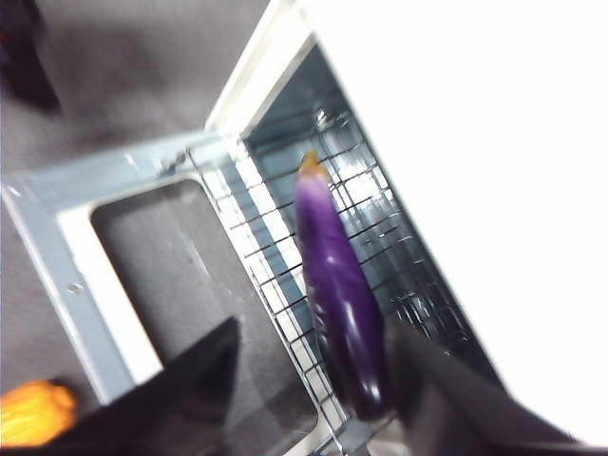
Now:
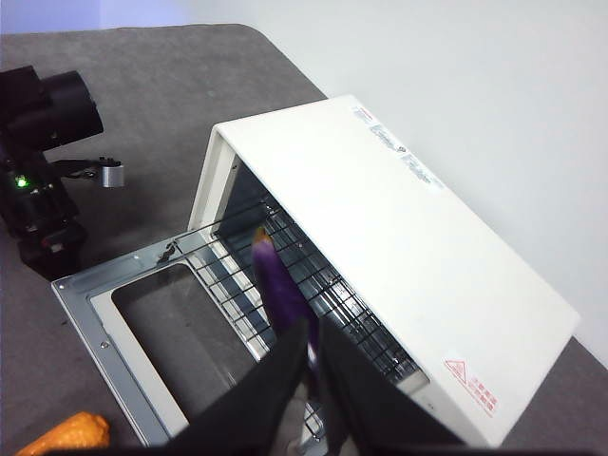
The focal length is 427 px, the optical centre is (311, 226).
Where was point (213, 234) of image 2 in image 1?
[241, 141]
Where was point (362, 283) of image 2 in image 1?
[484, 311]
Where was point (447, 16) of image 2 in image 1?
out of view
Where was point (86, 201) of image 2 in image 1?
[62, 52]
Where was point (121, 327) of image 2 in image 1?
[98, 260]
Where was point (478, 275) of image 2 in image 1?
out of view
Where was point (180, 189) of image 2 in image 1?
[198, 57]
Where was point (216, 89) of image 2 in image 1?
out of view
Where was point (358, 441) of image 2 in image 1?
on the gripper
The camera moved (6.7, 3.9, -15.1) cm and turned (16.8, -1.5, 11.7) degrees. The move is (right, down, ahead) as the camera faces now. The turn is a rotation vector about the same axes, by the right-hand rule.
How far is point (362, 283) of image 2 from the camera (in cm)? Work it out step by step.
Same point in image 1: (484, 311)
Lens distortion: small
Corrected for the turn = (484, 311) rotated by (-16.8, 1.5, -11.7) degrees = (544, 410)
Shift in x = 544 - 362 = 182 px
Pixels from centre = 544 - 311 = 233 px
Depth = (focal length * move right - pixels from centre * move ahead) / shift = (427 * 6.7 - 233 * (-15.1)) / 182 = (2860.9 - (-3518.3)) / 182 = 6379.2 / 182 = 35.1 cm
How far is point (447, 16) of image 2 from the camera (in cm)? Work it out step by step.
Same point in image 1: out of view, so can't triangulate
Estimated depth ≈ 66.8 cm
